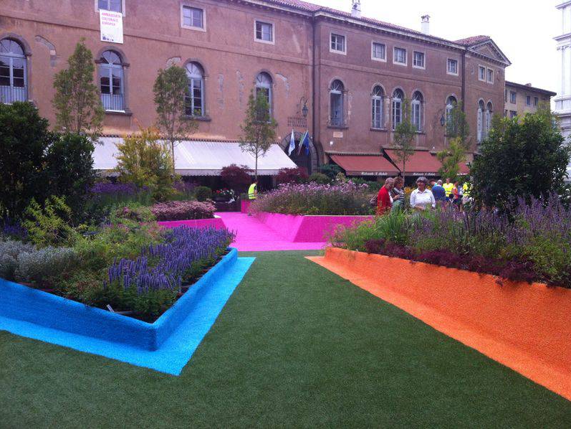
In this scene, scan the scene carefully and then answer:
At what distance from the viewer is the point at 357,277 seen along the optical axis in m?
8.59

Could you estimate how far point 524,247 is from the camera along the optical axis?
5.48m

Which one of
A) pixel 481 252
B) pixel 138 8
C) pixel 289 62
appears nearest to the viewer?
pixel 481 252

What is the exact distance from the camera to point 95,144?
22865 mm

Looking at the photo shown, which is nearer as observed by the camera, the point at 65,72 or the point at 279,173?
the point at 65,72

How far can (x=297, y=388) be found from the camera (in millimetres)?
4172

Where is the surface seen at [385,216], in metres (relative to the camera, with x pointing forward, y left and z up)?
(9.52, -1.80, -0.03)

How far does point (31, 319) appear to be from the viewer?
5.75m

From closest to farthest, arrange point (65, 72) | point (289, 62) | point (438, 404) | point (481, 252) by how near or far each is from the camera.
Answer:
point (438, 404), point (481, 252), point (65, 72), point (289, 62)

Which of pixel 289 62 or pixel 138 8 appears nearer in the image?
pixel 138 8

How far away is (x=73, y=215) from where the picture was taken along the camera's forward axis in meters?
8.71

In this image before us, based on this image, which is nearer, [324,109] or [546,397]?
[546,397]

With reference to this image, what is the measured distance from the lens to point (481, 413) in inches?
149

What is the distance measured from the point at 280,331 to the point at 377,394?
1775 millimetres

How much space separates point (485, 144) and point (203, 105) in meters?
22.0

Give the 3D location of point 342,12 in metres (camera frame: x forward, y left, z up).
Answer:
(32.81, -3.50, 12.45)

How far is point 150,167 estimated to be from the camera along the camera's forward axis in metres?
16.3

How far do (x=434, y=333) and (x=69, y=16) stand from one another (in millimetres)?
22573

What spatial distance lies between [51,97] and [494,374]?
22443 mm

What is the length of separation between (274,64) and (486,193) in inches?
947

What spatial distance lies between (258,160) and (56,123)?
9871 millimetres

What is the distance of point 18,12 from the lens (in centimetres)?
2162

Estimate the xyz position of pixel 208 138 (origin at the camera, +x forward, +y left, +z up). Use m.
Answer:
(27.13, 3.91, 3.89)
